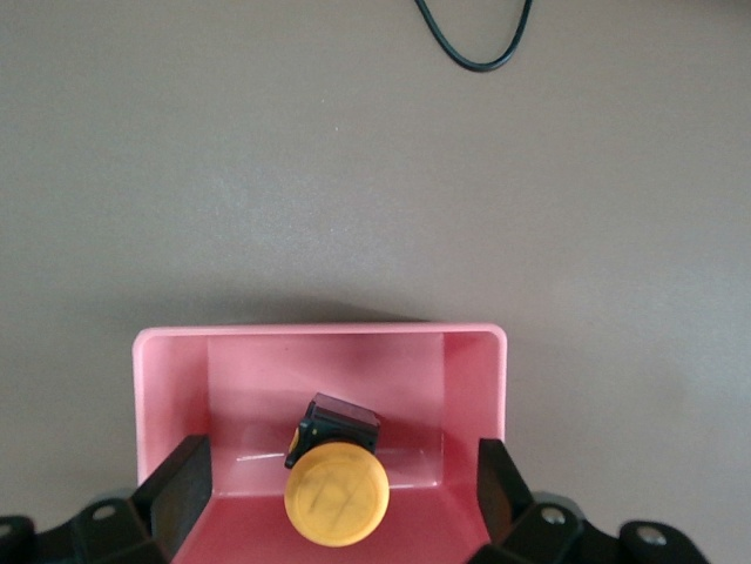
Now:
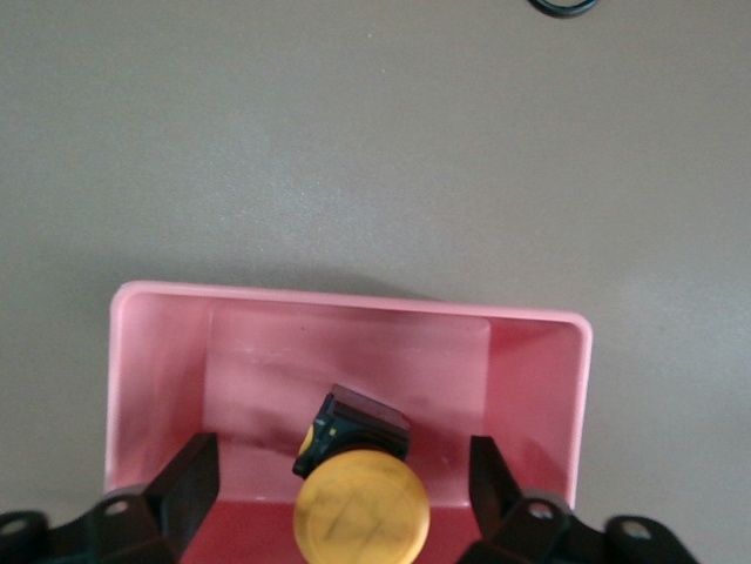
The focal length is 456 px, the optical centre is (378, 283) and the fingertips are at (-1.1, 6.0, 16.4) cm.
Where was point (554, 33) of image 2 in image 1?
[475, 85]
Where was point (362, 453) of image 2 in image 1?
[334, 445]
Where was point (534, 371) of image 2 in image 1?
[473, 370]
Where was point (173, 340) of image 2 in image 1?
[182, 368]
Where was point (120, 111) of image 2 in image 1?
[120, 180]
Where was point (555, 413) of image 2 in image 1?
[487, 402]
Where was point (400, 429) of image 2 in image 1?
[371, 425]
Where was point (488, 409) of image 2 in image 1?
[445, 403]
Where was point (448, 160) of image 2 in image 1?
[397, 198]
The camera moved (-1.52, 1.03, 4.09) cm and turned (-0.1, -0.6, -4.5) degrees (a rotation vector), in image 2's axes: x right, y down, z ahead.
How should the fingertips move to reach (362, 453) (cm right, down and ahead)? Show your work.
Same point in image 1: (334, 445)
Lens distortion: small
Without the rotation = (334, 445) rotated by (0.1, 0.6, 4.5) degrees = (326, 440)
Disparity in x = 326 − 362 = -36 px
Pixels from centre = 326 − 378 = -52 px
Depth = (focal length × move right − pixels from centre × move ahead) / disparity = (456 × (-1.52) − (-52) × 4.09) / (-36) = (-693.12 − (-212.68)) / (-36) = -480.44 / (-36) = 13.3 cm
Right of the camera = (x − centre x) × depth / focal length = (362 − 378) × 13.3 / 456 = -0.5 cm
Down from the camera = (y − centre y) × depth / focal length = (453 − 283) × 13.3 / 456 = 5.0 cm
From the fingertips = (right, down, depth) − fingertips = (-0.5, 5.0, 13.3) − (-1.1, 6.0, 16.4) = (0.6, -1.0, -3.1) cm
Would the fingertips close on that exact spot? maybe
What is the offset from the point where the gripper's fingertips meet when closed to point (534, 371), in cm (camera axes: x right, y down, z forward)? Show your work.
Same point in image 1: (473, 370)
Lens distortion: small
Without the rotation = (473, 370) rotated by (0.1, 0.6, 4.5) degrees = (471, 377)
Disparity in x = 471 − 534 = -63 px
Pixels from centre = 471 − 378 = 93 px
Depth = (focal length × move right − pixels from centre × move ahead) / disparity = (456 × (-1.52) − 93 × 4.09) / (-63) = (-693.12 − 380.37) / (-63) = -1073.49 / (-63) = 17.0 cm
Right of the camera = (x − centre x) × depth / focal length = (534 − 378) × 17.0 / 456 = 5.8 cm
Down from the camera = (y − centre y) × depth / focal length = (371 − 283) × 17.0 / 456 = 3.3 cm
From the fingertips = (right, down, depth) − fingertips = (5.8, 3.3, 17.0) − (-1.1, 6.0, 16.4) = (6.9, -2.7, 0.6) cm
Would the fingertips close on that exact spot? no
